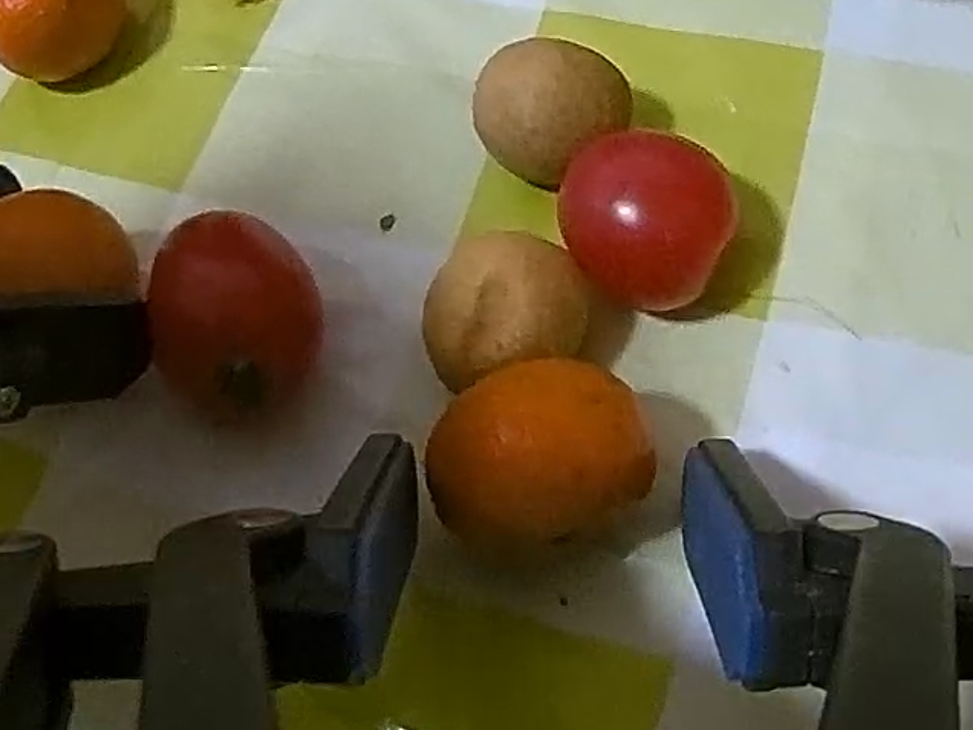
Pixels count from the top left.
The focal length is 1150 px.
**To tow the red fruit at x=231, y=296 closer to the centre of the photo, which side of it should the rope be tied to, left or right?**
right

**Suppose the image is mirrored so that its top and bottom trade places. Is the red fruit at x=231, y=296 then on the left or right side?**
left

